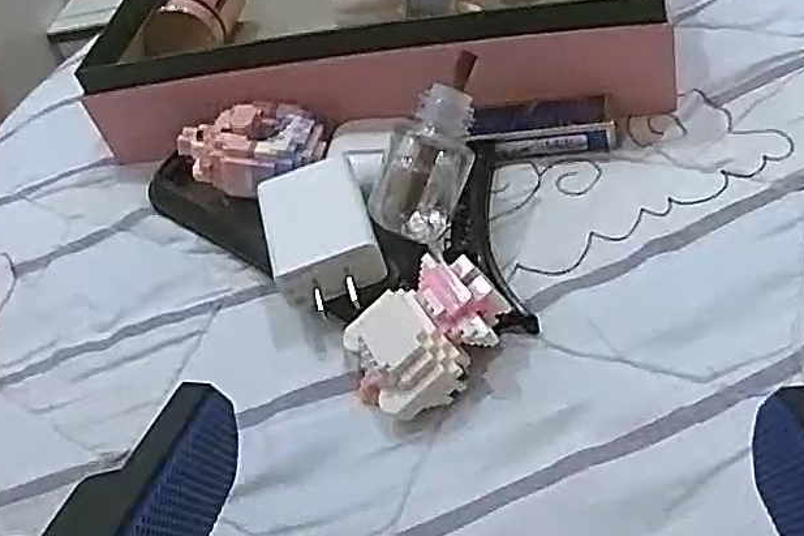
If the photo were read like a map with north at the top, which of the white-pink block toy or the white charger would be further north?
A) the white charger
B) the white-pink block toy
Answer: A) the white charger
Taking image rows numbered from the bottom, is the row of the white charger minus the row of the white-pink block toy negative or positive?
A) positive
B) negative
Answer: A) positive
